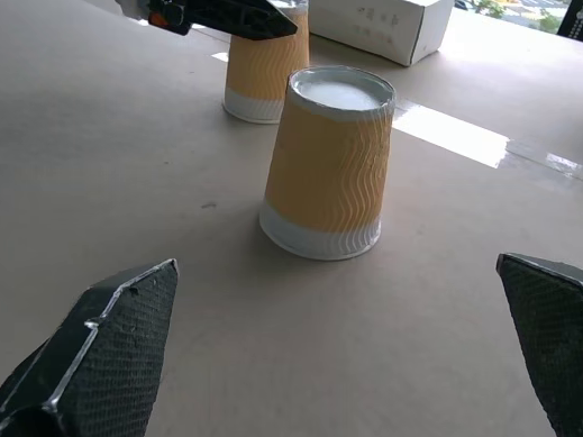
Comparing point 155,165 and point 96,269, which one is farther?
point 155,165

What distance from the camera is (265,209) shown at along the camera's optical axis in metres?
0.250

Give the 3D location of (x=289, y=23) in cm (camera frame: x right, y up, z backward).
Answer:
(-0.1, 13.7, -30.9)

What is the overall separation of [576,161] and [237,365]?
0.300 meters

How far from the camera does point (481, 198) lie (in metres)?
0.285

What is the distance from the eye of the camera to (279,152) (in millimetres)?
230

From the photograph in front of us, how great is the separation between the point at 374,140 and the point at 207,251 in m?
0.102

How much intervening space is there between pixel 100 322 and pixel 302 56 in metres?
0.305

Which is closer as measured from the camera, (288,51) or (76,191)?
(76,191)

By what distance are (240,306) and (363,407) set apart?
71mm

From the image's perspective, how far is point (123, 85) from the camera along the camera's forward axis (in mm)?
378

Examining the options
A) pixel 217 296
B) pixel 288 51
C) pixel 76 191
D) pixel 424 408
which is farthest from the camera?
pixel 288 51

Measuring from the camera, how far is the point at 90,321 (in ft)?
0.223

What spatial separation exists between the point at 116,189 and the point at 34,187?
0.048 m

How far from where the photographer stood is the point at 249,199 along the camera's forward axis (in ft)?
0.882

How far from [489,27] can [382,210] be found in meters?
0.474

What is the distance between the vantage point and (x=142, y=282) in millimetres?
82

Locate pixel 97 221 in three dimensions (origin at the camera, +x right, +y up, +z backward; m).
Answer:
(-0.108, -0.002, -0.245)

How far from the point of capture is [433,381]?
182 mm

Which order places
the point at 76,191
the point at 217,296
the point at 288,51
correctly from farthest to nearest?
1. the point at 288,51
2. the point at 76,191
3. the point at 217,296

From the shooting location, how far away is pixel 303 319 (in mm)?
203

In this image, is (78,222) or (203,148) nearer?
(78,222)

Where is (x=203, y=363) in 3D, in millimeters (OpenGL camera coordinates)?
(-36, -60, -183)
